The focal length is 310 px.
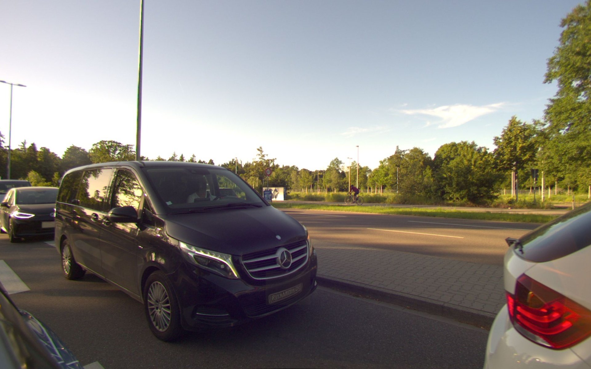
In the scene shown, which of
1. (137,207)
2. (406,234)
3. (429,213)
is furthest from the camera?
(429,213)

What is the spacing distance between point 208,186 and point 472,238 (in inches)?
288

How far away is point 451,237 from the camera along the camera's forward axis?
8.57 meters

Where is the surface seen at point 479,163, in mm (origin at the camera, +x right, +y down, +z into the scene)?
(14948, -1524, 24338)

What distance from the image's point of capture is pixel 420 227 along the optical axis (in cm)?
1112

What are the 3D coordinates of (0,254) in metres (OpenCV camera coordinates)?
(-6.67, 1.59, 7.04)

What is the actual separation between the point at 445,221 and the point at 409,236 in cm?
545

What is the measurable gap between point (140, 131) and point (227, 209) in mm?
10175

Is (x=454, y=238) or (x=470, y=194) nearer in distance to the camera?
(x=454, y=238)

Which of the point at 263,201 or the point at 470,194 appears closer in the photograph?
the point at 263,201

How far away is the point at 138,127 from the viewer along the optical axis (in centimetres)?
1193

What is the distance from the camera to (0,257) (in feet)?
22.1

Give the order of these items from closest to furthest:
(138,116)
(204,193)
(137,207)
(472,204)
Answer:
(137,207) < (204,193) < (138,116) < (472,204)

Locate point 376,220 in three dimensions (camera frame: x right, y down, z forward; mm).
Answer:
(3698, 1578, 13327)

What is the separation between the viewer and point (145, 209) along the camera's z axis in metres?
4.07

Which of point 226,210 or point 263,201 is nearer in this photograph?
point 226,210

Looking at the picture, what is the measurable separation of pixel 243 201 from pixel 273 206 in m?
0.51

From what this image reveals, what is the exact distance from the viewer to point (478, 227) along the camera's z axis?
435 inches

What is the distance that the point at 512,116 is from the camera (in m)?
23.0

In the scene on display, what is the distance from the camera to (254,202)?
3999 mm

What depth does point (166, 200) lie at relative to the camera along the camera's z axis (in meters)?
3.30

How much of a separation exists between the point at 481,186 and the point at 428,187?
3979mm

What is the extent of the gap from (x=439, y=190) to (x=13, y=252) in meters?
25.3
